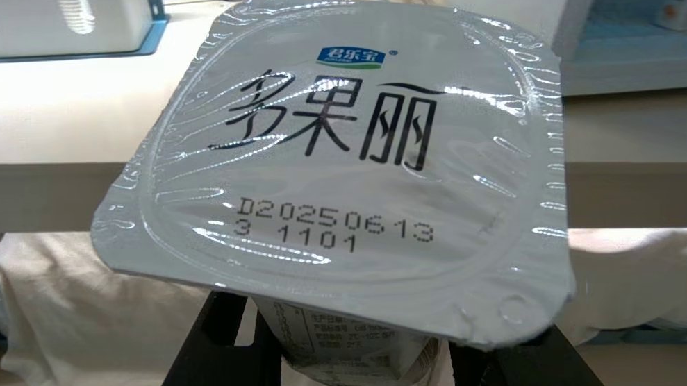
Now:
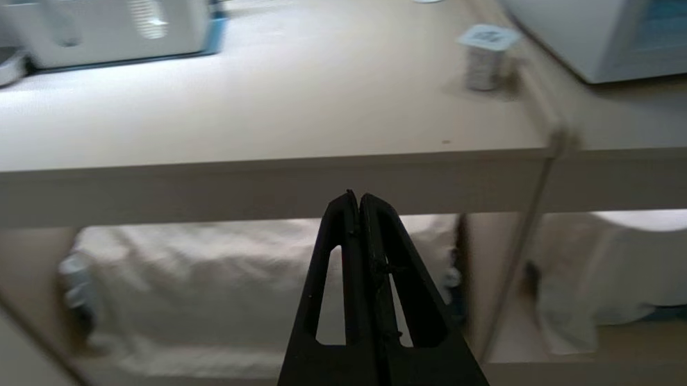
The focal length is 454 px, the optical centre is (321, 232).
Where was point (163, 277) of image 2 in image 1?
[88, 294]
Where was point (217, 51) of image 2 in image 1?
[153, 52]
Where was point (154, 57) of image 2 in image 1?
[82, 54]
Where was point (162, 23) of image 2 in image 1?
[92, 18]
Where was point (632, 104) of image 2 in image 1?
[573, 119]
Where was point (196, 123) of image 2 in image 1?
[117, 121]
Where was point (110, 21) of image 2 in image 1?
[34, 12]
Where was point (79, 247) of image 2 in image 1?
out of view
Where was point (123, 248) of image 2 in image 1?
[45, 262]
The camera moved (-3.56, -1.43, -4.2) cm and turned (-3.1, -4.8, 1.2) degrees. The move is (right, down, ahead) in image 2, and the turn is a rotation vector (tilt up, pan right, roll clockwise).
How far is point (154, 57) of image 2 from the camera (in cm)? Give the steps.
Match in image 1: (82, 54)
Lens distortion: small
With the camera's turn undone = (82, 54) rotated by (3.1, 4.8, -1.2) degrees = (120, 37)
Parallax in x = 120 − 154 = -34 px
Pixels from centre = 120 − 321 = -201 px
Depth = (focal length × move right − pixels from centre × move ahead) ÷ parallax = (454 × (-3.56) − (-201) × (-4.2)) ÷ (-34) = (-1616.24 − 844.2) ÷ (-34) = -2460.44 ÷ (-34) = 72.4 cm
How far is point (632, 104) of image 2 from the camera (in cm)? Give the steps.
Match in image 1: (573, 119)
Lens distortion: small
With the camera's turn undone = (573, 119) rotated by (3.1, 4.8, -1.2) degrees = (627, 80)
Parallax in y = 80 − 104 = -24 px
Pixels from centre = 80 − 232 = -152 px
Depth = (focal length × move down − pixels from centre × move ahead) ÷ parallax = (454 × (-1.43) − (-152) × (-4.2)) ÷ (-24) = (-649.22 − 638.4) ÷ (-24) = -1287.62 ÷ (-24) = 53.7 cm
